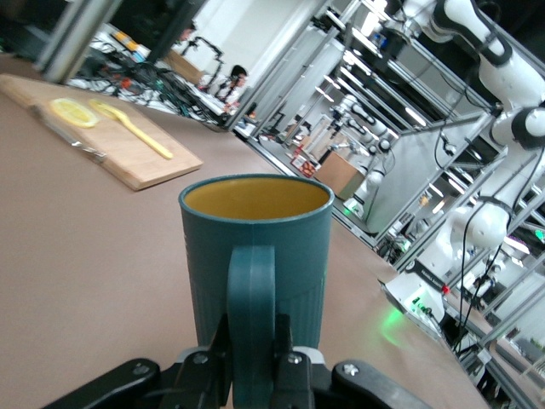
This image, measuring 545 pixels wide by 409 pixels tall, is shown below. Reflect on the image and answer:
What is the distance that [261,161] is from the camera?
1569 millimetres

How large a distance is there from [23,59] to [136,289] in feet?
1.720

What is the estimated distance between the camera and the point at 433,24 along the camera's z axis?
3.023 feet

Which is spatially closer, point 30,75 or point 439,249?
point 30,75

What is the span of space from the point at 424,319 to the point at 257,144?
5.157ft

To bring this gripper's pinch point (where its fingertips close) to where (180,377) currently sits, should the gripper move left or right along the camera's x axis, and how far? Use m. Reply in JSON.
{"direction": "left", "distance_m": 0.019}

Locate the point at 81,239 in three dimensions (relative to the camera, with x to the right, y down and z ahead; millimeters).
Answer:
(-184, 29, 310)

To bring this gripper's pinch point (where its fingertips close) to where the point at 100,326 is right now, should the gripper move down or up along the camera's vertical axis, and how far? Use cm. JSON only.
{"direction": "down", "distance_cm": 2.7}

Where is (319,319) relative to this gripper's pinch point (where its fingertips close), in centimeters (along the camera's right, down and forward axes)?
(3.5, -0.2, 1.6)

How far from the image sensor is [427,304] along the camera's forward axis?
39.83 inches

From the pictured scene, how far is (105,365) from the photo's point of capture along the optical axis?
0.224 meters

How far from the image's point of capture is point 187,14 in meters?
1.178

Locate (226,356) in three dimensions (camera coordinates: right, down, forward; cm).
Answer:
(-1.9, 5.9, 13.1)

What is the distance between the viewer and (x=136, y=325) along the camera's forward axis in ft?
0.889

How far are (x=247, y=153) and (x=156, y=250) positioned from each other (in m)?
1.124

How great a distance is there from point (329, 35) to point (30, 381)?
167.7 centimetres

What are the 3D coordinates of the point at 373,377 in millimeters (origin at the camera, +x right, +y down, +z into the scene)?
(32, 55, 105)

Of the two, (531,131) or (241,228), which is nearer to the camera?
(241,228)

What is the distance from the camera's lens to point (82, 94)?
0.586 metres

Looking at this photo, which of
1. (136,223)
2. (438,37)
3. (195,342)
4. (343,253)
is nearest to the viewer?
(195,342)

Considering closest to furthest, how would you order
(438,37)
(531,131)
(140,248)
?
1. (140,248)
2. (531,131)
3. (438,37)

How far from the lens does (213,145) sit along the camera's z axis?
44.41 inches

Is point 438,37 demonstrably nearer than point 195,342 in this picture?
No

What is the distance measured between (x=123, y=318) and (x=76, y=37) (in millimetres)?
500

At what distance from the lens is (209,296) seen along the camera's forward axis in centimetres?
16.0

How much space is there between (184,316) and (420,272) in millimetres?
897

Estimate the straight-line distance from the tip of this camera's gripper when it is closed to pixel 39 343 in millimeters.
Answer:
146
